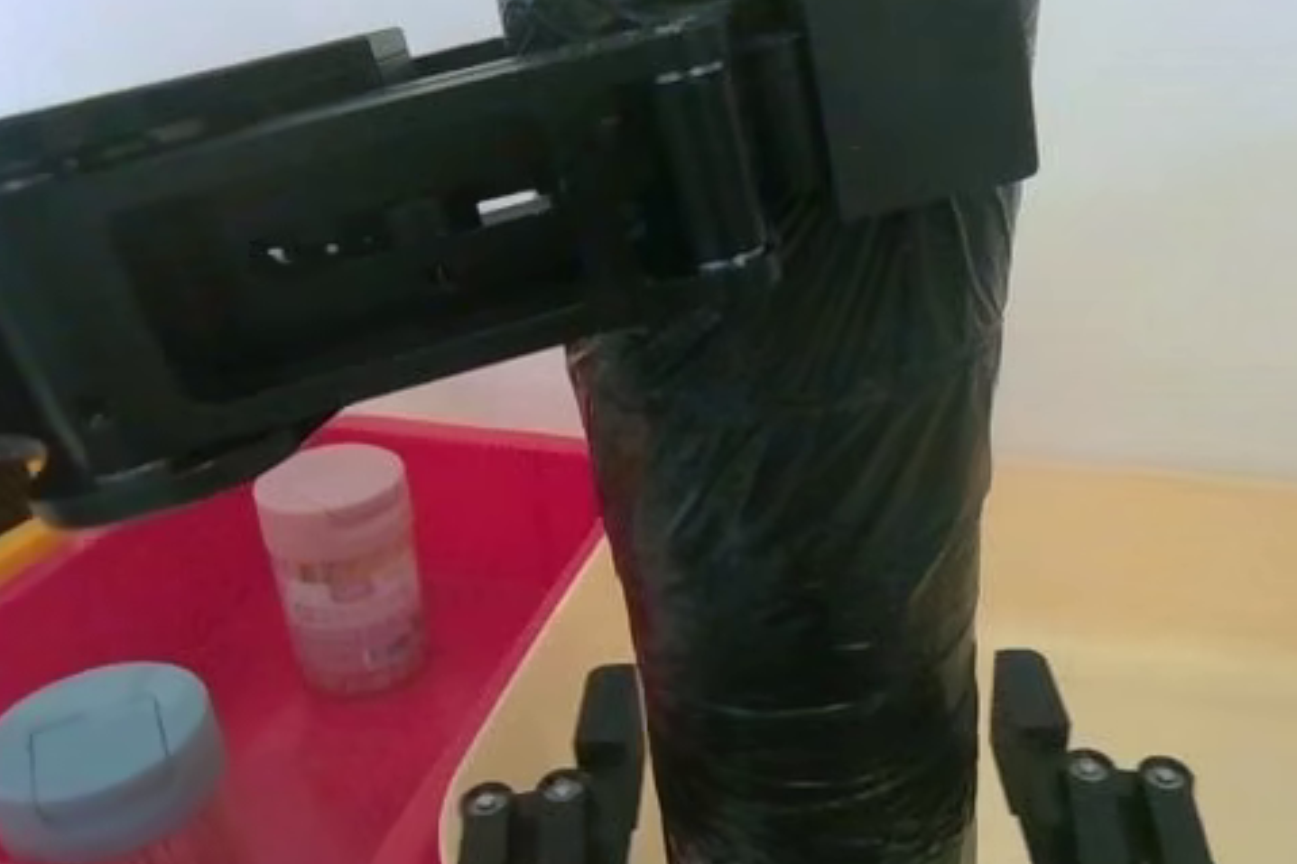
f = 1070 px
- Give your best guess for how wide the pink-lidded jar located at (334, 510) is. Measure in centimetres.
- 4.5 cm
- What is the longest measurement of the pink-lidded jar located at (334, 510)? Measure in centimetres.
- 9.0 cm
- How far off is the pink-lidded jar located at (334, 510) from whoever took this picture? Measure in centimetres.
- 35.1 cm
